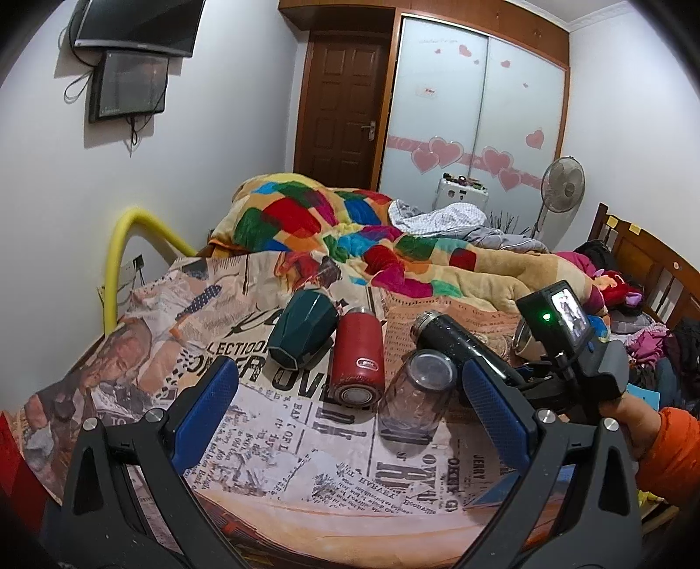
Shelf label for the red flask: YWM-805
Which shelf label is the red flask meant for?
The red flask is meant for shelf YWM-805.
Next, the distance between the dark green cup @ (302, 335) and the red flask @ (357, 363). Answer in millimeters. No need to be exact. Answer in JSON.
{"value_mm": 76}
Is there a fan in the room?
Yes, there is.
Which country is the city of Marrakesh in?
Morocco
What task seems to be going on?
Someone seems to be using hand-held grippers to pick up or arrange drink containers.
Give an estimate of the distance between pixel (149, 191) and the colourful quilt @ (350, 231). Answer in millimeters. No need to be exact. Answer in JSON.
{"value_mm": 1004}
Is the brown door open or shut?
The brown door is shut.
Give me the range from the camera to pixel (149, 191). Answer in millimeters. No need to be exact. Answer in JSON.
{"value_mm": 978}
